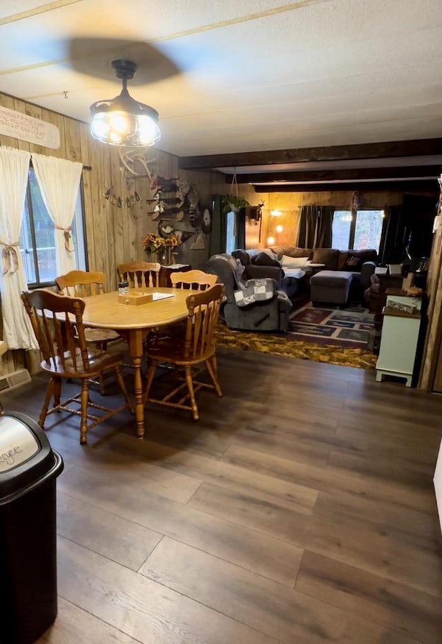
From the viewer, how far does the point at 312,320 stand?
559cm

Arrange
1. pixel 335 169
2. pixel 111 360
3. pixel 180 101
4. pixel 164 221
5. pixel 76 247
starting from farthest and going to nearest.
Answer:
pixel 335 169 → pixel 164 221 → pixel 76 247 → pixel 180 101 → pixel 111 360

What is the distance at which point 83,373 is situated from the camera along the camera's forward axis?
2.23m

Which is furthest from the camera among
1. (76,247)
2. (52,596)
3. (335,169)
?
(335,169)

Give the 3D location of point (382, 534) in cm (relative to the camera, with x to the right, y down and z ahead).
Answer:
(72, 95, 165)

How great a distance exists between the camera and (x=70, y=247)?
138 inches

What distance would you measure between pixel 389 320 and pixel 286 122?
2074 mm

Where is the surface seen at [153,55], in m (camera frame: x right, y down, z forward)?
(-0.39, -1.56, 2.16)

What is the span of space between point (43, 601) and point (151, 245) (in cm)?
384

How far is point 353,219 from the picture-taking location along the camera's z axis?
28.7 feet

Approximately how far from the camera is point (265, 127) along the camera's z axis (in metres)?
3.69

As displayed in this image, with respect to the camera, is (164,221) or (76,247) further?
(164,221)

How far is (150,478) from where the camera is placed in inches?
78.5

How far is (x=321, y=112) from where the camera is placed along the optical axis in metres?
3.18

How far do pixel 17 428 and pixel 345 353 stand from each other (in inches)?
138

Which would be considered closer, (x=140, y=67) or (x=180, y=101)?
(x=140, y=67)

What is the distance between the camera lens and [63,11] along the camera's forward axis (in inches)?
69.3

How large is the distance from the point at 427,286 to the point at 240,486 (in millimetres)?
2874

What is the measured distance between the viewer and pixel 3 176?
284 centimetres

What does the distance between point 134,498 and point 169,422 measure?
753 millimetres

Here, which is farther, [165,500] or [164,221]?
[164,221]

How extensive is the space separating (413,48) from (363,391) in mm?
2350

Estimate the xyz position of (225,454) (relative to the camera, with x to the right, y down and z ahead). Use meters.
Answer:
(0.03, 0.79, 2.21)
